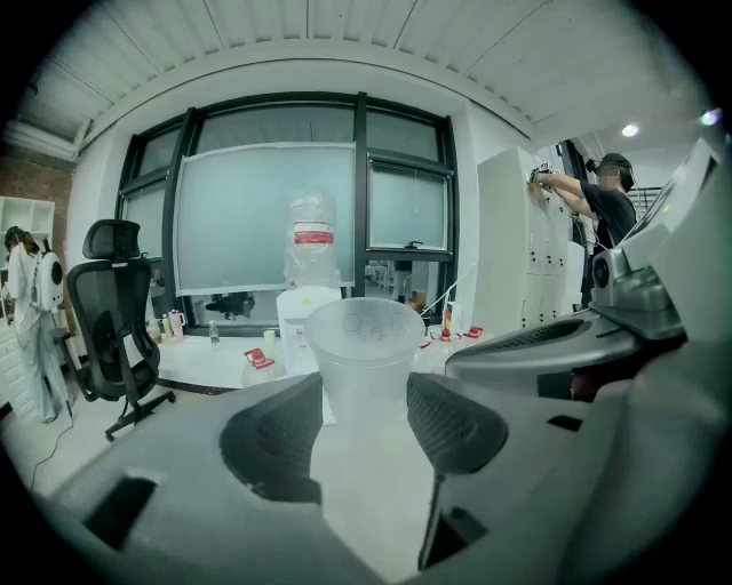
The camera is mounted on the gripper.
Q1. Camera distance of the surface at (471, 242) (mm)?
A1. Approximately 1324 mm.

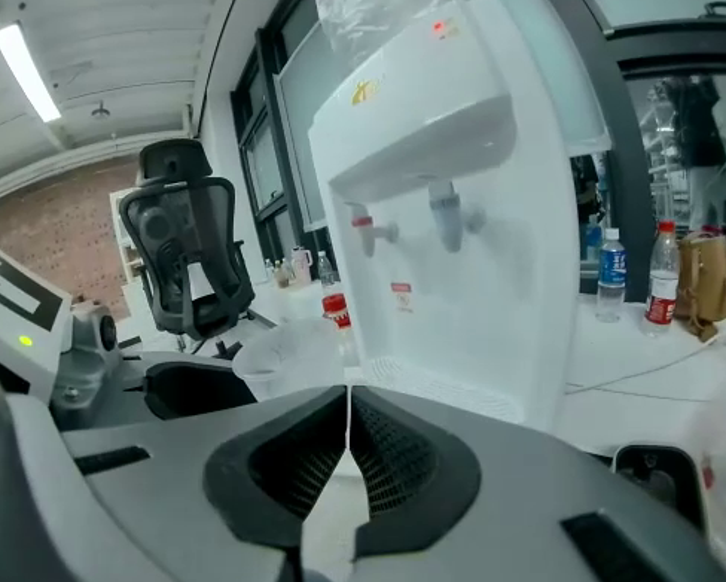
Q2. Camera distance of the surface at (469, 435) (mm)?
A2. Approximately 64 mm.

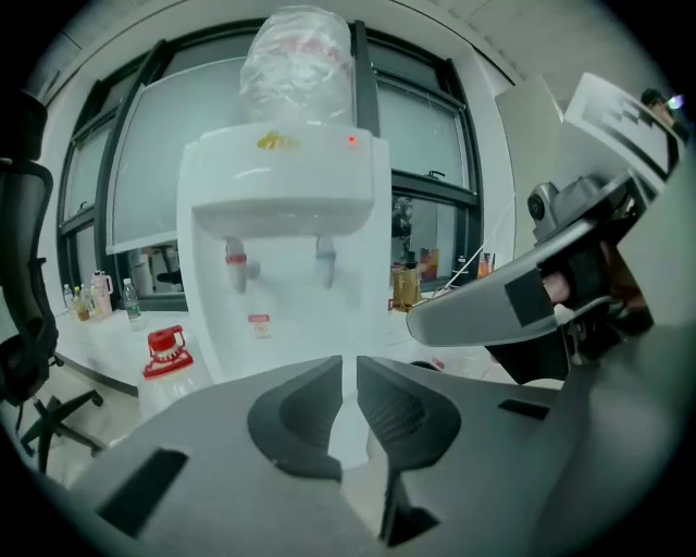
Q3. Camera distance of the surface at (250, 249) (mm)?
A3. Approximately 208 mm.

